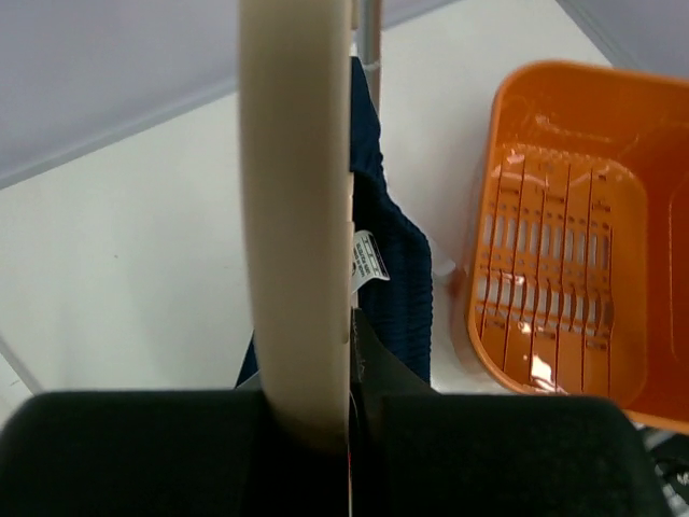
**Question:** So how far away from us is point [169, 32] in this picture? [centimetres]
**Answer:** 57.2 cm.

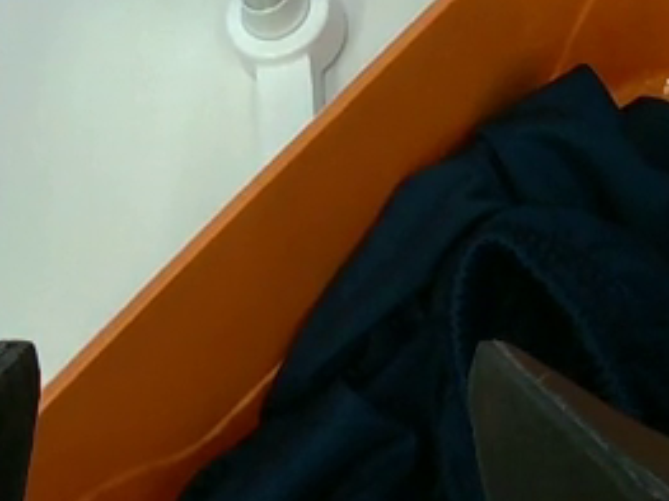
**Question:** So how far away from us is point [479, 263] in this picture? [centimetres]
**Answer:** 30.5 cm.

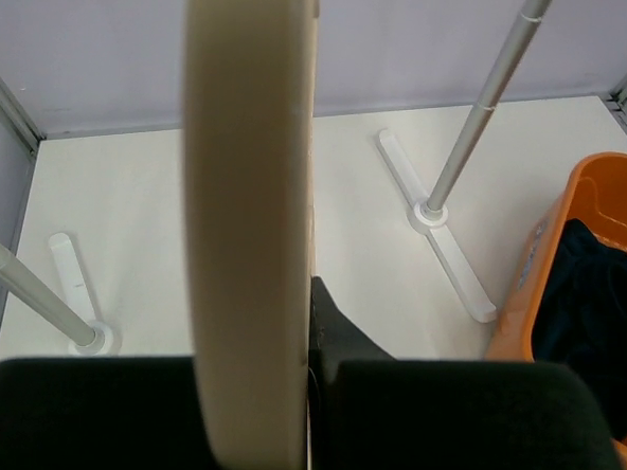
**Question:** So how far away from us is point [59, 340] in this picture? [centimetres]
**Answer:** 54.1 cm.

